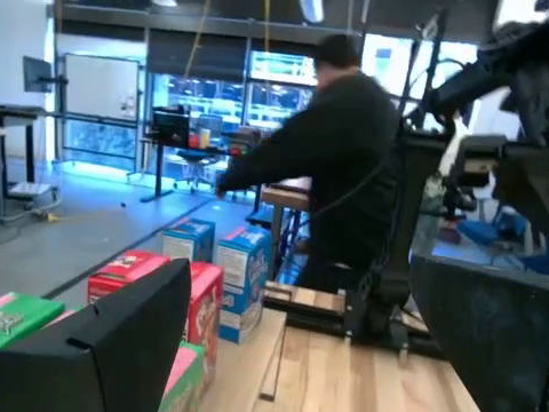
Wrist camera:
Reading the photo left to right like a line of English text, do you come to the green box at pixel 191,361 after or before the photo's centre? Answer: Before
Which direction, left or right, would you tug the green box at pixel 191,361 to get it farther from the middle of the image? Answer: Left
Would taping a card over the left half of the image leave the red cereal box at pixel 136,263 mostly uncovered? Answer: No
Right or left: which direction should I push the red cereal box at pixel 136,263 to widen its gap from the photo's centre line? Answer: Left
